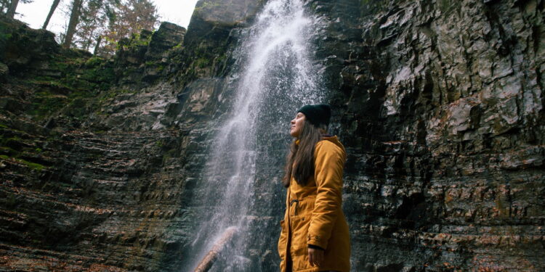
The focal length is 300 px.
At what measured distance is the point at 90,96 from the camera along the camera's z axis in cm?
1510

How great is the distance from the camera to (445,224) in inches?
255

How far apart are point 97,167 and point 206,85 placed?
5.14 metres

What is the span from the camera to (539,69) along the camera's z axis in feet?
20.7

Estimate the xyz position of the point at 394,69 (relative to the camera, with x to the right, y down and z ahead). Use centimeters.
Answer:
(377, -206, 933)

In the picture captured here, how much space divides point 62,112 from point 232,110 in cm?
811

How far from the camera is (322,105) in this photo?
2674mm

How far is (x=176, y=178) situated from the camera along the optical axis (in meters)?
9.91

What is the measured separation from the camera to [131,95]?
14406mm

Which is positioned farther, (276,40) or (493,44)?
(276,40)

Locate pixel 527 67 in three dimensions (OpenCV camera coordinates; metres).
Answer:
(5.48, -1.49, 6.53)

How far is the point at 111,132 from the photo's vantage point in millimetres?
12352

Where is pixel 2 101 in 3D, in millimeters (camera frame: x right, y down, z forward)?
(-11411, -1474, 12820)

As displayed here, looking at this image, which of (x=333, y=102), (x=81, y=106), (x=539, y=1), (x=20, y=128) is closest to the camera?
(x=539, y=1)

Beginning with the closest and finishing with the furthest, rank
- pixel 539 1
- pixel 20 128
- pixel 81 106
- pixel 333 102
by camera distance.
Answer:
pixel 539 1
pixel 333 102
pixel 20 128
pixel 81 106

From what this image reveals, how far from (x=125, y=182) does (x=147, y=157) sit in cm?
112

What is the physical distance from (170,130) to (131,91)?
4746 mm

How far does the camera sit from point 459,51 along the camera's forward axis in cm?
785

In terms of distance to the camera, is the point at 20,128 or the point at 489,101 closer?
the point at 489,101

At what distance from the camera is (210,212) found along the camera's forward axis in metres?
8.94

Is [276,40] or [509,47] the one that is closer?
[509,47]

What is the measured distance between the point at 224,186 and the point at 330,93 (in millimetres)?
4466

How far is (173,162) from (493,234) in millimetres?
8992
